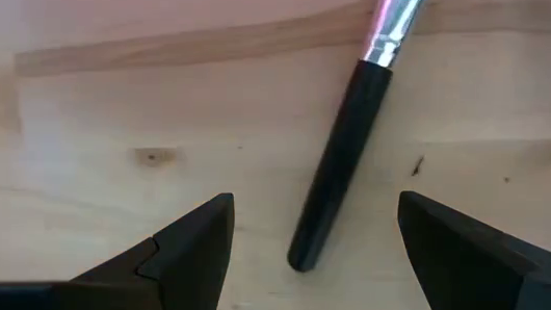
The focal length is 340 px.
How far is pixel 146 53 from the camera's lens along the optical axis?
0.463ft

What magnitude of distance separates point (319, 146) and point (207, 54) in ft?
0.18

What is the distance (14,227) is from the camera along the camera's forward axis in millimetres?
174

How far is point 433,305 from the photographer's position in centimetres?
8.7

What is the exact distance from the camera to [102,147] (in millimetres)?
153

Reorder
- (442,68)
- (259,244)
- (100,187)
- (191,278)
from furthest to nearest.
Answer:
(100,187) > (259,244) > (442,68) > (191,278)

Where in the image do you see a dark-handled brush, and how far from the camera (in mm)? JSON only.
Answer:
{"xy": [350, 155], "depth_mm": 111}

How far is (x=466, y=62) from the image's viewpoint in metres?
0.11

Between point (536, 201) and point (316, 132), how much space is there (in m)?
0.07

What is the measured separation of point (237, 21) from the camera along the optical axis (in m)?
0.13

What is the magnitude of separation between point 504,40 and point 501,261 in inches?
2.96

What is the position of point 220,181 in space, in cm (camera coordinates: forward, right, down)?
(13.7, -2.2, 1.1)

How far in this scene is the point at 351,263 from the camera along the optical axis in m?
0.12

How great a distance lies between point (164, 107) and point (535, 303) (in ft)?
0.43

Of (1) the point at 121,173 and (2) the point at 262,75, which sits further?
(1) the point at 121,173

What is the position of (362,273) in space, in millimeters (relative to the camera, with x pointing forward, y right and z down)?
(123, 32, 43)

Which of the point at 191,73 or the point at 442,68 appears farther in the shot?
the point at 191,73

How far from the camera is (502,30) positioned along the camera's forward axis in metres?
0.10
